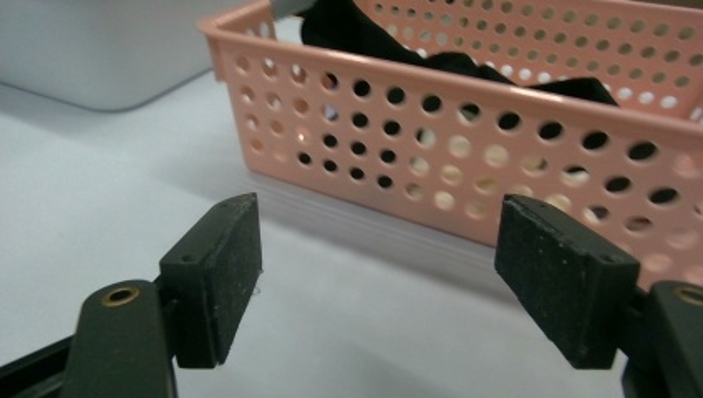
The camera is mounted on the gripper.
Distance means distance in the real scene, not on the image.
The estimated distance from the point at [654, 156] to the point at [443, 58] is 14.0 cm.
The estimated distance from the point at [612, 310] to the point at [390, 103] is 10.8 cm.
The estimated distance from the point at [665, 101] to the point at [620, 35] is 6.3 cm.
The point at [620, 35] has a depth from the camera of 26.4 cm.
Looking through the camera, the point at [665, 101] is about 27.4 cm away.
